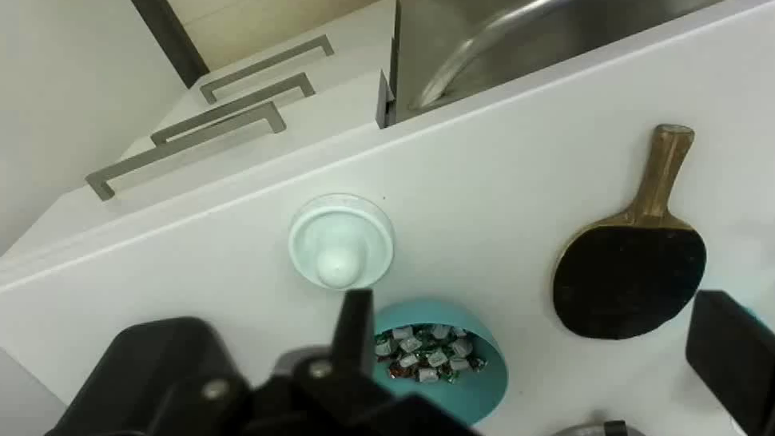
> What's the actual width across the white lid?
0.099m
> How far into the scene is the white lid, counting from the camera?
0.534m
